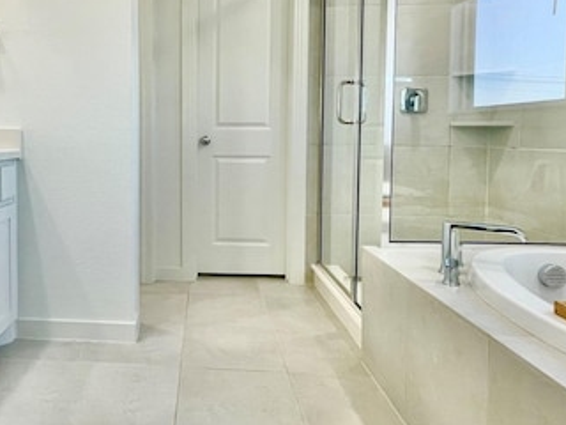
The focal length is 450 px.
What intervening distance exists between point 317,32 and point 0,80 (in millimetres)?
1913

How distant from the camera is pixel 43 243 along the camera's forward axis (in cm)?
186

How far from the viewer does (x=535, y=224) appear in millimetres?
2571

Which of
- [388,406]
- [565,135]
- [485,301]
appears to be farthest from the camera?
[565,135]

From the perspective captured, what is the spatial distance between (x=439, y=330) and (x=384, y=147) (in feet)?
3.03

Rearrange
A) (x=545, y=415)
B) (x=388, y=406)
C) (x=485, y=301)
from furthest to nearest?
(x=388, y=406) → (x=485, y=301) → (x=545, y=415)

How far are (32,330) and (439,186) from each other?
2.19 meters

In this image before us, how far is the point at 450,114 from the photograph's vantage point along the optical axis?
2.77 metres

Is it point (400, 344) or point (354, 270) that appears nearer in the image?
point (400, 344)

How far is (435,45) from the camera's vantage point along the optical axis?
2706 mm

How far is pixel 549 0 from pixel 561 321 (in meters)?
1.89

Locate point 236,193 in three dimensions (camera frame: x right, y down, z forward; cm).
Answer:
(-34, -13, 299)

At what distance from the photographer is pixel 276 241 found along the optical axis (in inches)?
122

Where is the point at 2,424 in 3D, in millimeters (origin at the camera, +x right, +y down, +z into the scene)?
(-909, 684, 1370)

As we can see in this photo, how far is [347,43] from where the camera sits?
2619 mm

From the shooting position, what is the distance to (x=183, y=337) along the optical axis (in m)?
2.14

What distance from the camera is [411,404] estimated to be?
65.1 inches

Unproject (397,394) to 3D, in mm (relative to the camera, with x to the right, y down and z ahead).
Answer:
(349, 601, 1764)

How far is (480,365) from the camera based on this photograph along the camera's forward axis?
1.29 metres

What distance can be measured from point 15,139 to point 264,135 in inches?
62.9

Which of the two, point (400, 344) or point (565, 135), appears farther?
point (565, 135)

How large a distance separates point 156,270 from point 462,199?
1.83 metres
